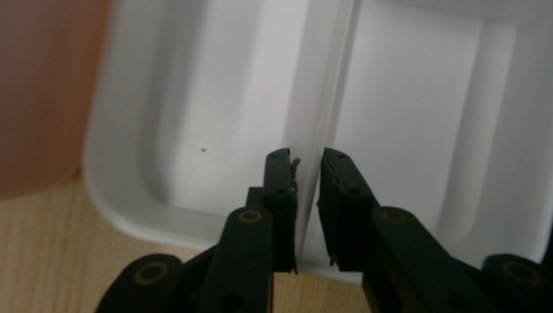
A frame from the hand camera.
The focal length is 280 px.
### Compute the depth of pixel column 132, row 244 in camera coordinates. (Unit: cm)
~12.4 cm

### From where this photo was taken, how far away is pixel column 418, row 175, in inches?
~4.8 in

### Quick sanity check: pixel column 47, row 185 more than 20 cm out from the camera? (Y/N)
N

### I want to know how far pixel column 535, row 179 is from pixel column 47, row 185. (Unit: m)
~0.194 m

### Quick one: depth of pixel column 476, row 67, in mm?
~119 mm

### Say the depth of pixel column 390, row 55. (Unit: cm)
~11.9 cm

